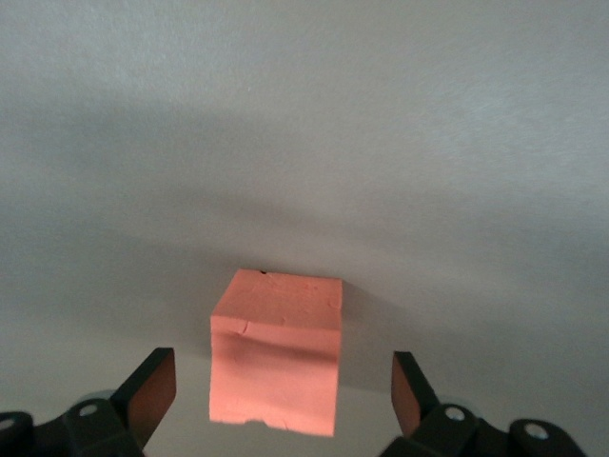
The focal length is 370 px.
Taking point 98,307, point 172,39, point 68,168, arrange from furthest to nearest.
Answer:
point 98,307, point 68,168, point 172,39

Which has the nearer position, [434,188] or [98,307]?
[434,188]

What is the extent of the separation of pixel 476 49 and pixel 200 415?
276mm

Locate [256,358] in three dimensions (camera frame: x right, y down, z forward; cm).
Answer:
(-2.3, 5.8, 16.9)

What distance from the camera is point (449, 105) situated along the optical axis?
0.612ft

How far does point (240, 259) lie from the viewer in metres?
0.219

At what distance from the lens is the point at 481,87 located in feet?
0.601

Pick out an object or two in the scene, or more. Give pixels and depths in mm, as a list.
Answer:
- orange block [277, 351]: 168 mm

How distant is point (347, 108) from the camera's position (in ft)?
0.627

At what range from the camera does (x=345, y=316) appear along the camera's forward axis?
0.732 ft

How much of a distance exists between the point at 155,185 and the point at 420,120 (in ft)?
0.492

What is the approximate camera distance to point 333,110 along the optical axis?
0.630 ft

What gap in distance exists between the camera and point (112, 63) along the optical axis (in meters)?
0.195

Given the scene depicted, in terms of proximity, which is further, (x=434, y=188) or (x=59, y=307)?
(x=59, y=307)

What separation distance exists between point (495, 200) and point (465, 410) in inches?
5.03

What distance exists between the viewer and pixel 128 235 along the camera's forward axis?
0.724ft

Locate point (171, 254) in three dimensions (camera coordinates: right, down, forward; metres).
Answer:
(-0.082, 0.013, 0.222)

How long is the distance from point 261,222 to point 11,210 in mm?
154
